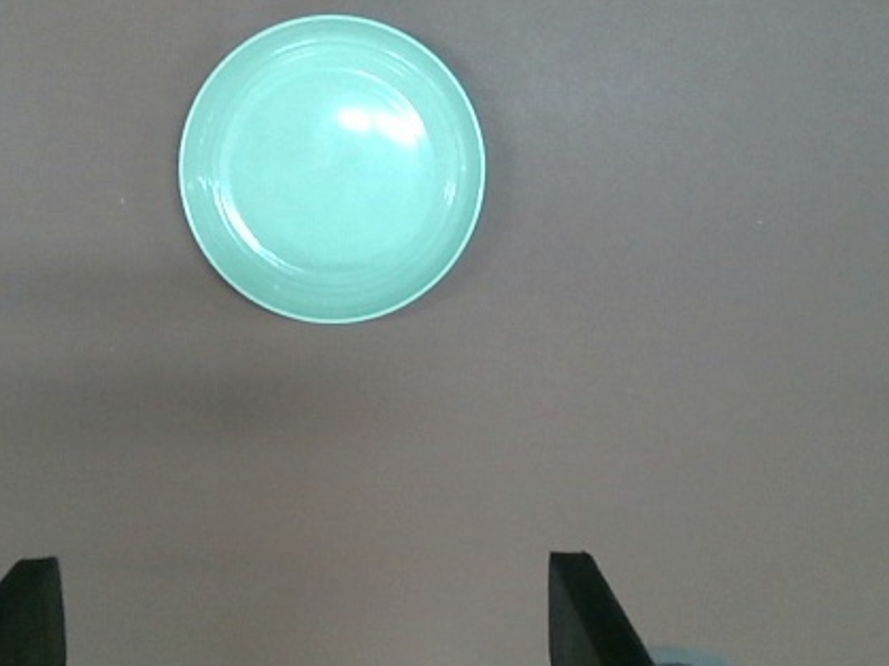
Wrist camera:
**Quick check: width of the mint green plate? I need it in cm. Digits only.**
20.0

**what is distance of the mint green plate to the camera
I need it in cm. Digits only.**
55.1

